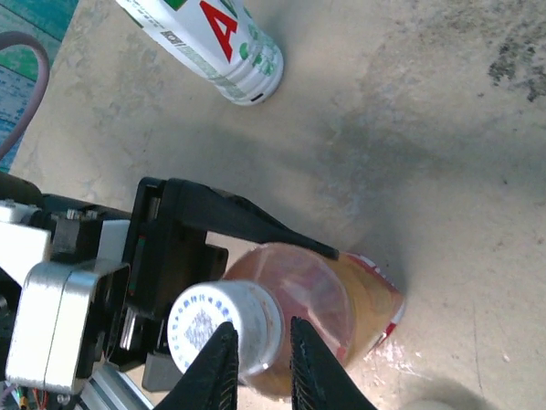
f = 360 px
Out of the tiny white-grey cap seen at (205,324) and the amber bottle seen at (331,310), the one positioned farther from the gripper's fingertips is the amber bottle.
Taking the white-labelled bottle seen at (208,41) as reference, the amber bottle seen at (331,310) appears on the right side in the photo.
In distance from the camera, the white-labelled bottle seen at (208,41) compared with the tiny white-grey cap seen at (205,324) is farther.
